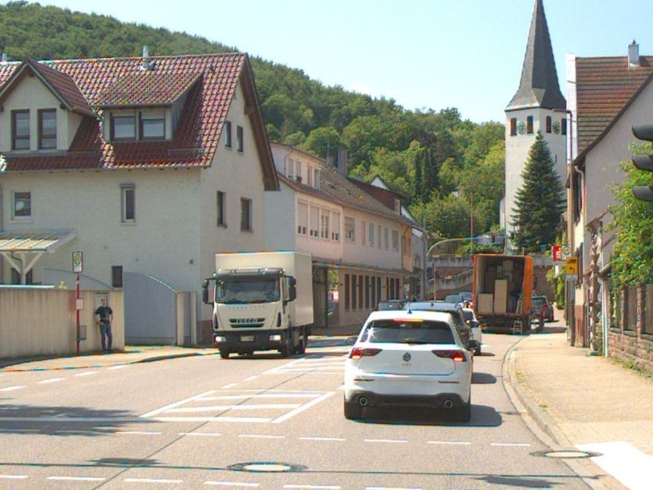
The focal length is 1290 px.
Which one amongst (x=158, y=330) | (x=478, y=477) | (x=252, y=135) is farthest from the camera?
(x=252, y=135)

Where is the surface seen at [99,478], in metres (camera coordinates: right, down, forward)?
(-1.96, 1.93, 11.23)

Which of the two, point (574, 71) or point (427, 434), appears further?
point (574, 71)

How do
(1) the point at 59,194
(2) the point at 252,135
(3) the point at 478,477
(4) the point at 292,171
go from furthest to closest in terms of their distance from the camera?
1. (4) the point at 292,171
2. (2) the point at 252,135
3. (1) the point at 59,194
4. (3) the point at 478,477

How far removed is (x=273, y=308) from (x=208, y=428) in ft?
74.2

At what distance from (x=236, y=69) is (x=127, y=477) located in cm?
4547

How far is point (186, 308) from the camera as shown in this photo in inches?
1987

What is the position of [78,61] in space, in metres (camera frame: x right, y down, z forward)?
(-10.86, -7.63, 57.89)

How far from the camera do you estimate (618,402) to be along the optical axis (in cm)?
1918

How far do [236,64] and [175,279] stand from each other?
32.1 feet

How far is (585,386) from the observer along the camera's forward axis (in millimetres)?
23162

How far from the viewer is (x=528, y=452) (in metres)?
13.5

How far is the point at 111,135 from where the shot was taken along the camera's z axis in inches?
2101

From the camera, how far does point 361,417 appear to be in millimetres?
17388

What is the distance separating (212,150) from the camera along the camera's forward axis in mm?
51557

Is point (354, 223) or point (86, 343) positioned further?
point (354, 223)

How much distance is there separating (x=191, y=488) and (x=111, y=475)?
3.20 feet

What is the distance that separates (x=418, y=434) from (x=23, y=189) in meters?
40.8

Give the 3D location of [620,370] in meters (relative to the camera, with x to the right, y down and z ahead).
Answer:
(6.33, 2.57, 27.25)

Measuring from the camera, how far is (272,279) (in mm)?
39899

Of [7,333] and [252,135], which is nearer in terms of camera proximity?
[7,333]

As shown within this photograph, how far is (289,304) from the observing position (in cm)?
3977

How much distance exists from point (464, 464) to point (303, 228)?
54.4 meters
